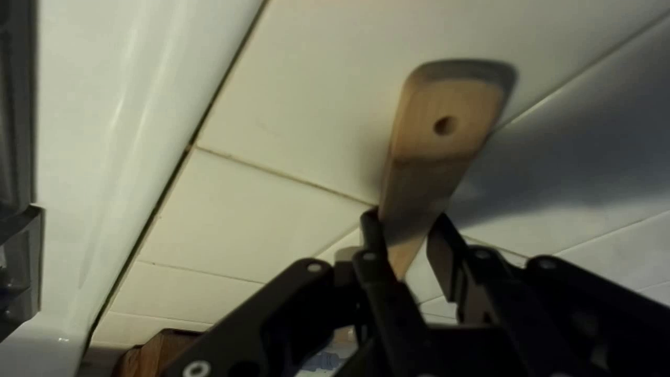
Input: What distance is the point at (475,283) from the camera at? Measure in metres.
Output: 0.109 metres.
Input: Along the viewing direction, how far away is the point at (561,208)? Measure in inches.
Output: 7.0 inches.
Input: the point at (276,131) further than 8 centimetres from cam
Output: Yes.
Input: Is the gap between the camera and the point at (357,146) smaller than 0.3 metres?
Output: Yes.
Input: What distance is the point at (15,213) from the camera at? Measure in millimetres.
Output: 170 millimetres.
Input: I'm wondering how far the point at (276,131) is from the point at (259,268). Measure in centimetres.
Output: 12.4 centimetres.
